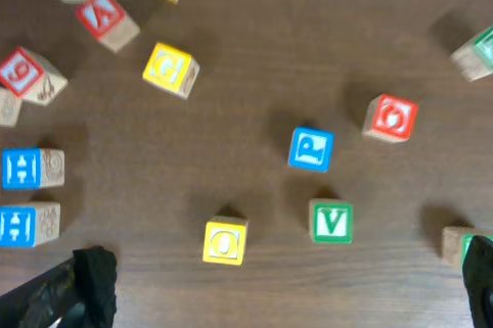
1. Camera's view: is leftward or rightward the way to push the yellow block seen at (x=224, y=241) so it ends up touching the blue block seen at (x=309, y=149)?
rightward
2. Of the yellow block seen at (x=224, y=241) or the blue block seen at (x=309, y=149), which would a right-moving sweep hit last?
the blue block
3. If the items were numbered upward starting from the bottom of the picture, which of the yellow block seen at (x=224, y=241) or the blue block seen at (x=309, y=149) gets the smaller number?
the yellow block
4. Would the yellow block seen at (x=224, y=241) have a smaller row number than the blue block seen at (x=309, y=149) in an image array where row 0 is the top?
no
